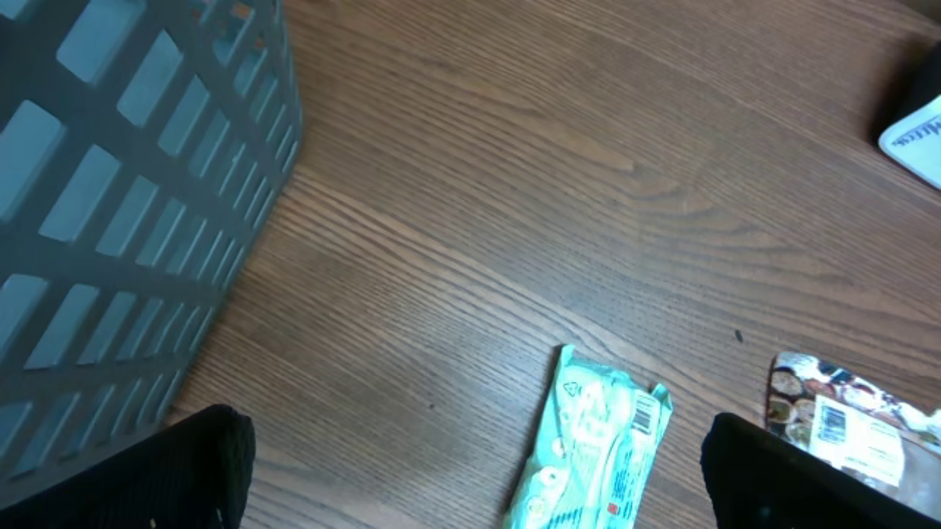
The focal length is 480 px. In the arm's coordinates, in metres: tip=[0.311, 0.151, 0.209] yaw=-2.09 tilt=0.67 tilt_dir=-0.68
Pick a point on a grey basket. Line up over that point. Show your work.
Grey basket: pixel (152, 103)
Where the gripper would land: (429, 385)
Error right in the picture: about -0.089 m
Error up in the picture: about 0.087 m
Picture right, in the arm's axes = (cos(yaw), sin(yaw)) = (cos(-2.09), sin(-2.09)) = (-0.496, -0.868)
Picture up, in the arm's axes = (-sin(yaw), cos(yaw)) = (0.868, -0.496)
Move = error right * picture right + error up * picture up = -0.089 * (-0.496, -0.868) + 0.087 * (0.868, -0.496) = (0.120, 0.034) m
Target = tip + move = (0.311, 0.151) + (0.120, 0.034) = (0.431, 0.185) m
Length of the move = sqrt(0.120^2 + 0.034^2) = 0.125 m
Lined up before the move (within 0.02 m)? 0.125 >= 0.02, so no
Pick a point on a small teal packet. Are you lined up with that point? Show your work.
Small teal packet: pixel (603, 425)
Where the gripper would land: (429, 385)
Error right in the picture: about 0.106 m
Error up in the picture: about -0.022 m
Picture right, in the arm's axes = (cos(yaw), sin(yaw)) = (cos(-2.09), sin(-2.09)) = (-0.496, -0.868)
Picture up, in the arm's axes = (-sin(yaw), cos(yaw)) = (0.868, -0.496)
Move = error right * picture right + error up * picture up = 0.106 * (-0.496, -0.868) + (-0.022) * (0.868, -0.496) = (-0.072, -0.081) m
Target = tip + move = (0.311, 0.151) + (-0.072, -0.081) = (0.239, 0.070) m
Length of the move = sqrt((-0.072)^2 + (-0.081)^2) = 0.108 m
Lined up (within 0.02 m)? 0.108 >= 0.02, so no
